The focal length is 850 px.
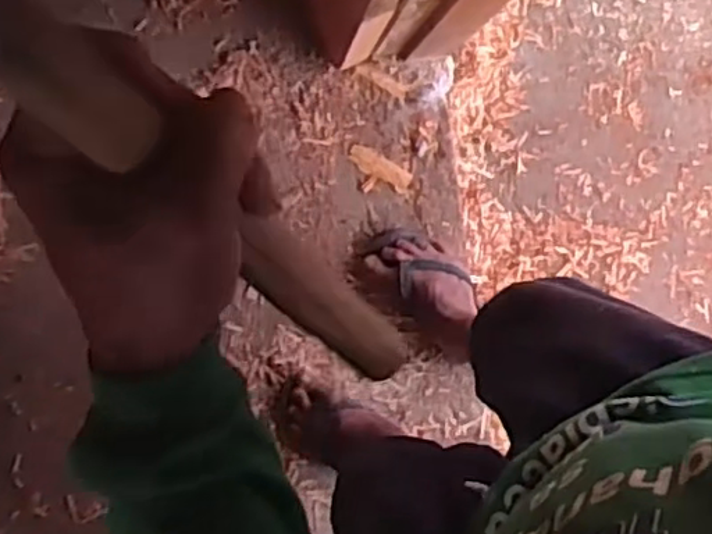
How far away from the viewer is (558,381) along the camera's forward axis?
664mm

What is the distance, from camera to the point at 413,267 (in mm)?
1243

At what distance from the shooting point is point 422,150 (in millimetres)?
1286

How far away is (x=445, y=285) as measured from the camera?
4.070 ft

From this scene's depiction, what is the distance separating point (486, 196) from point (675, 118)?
0.35m

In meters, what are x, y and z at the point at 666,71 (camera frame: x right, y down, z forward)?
(0.519, -0.327, 1.392)

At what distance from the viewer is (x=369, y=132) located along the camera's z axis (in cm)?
127.8

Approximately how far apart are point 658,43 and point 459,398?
67.4 centimetres

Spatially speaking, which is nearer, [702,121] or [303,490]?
[303,490]

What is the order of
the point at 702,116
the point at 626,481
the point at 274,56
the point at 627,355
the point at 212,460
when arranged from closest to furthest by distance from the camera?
the point at 212,460 → the point at 626,481 → the point at 627,355 → the point at 274,56 → the point at 702,116

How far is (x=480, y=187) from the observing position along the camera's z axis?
4.467 ft

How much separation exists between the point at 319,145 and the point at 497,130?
302 mm

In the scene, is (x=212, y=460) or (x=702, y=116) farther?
(x=702, y=116)

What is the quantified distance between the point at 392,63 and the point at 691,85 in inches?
20.84

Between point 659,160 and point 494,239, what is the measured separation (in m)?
0.32

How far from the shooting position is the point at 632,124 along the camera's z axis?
1392mm

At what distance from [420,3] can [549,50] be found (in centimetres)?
46.9

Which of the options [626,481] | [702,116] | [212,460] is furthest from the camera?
[702,116]

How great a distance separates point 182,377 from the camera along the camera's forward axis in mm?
301

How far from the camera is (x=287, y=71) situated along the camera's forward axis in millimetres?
1256

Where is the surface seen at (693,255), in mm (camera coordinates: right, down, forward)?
(574, -20, 1416)

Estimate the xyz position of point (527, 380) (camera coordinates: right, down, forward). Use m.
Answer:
(0.154, 0.101, 0.751)
